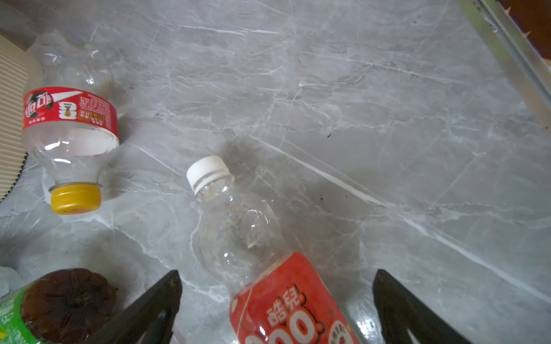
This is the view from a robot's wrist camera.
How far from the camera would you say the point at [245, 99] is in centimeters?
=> It's about 19.9 cm away.
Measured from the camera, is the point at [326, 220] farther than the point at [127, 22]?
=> no
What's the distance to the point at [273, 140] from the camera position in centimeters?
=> It's about 18.5 cm away.
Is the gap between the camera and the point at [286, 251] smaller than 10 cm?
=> no
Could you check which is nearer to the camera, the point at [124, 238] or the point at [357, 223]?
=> It's the point at [357, 223].
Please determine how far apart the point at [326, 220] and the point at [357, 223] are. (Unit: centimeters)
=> Approximately 2.5 cm.
